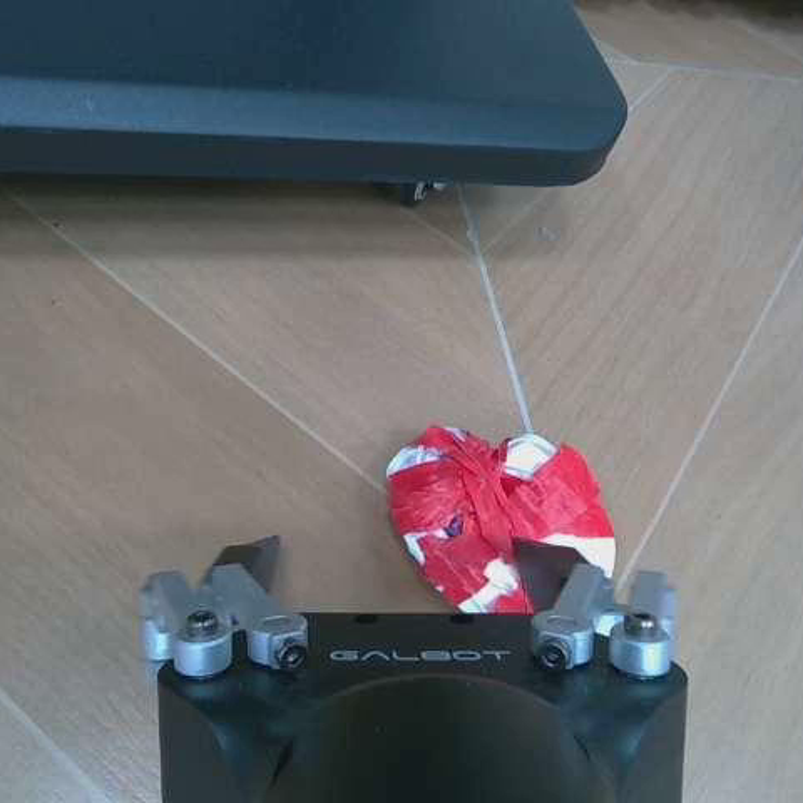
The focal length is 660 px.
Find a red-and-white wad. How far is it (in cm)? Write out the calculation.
Position in the image: (496, 517)
Opposite edges: (390, 518), (613, 524)
Size in pixels = √((613 - 390)² + (524 - 518)²) = 223 px
True size ≈ 8.3 cm
Distance from the camera = focal length × true size / size in pixels = 660 × 8.3 / 223 = 24.6 cm
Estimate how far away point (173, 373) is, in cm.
27.9
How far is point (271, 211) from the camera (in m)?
0.337
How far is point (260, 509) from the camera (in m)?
0.256
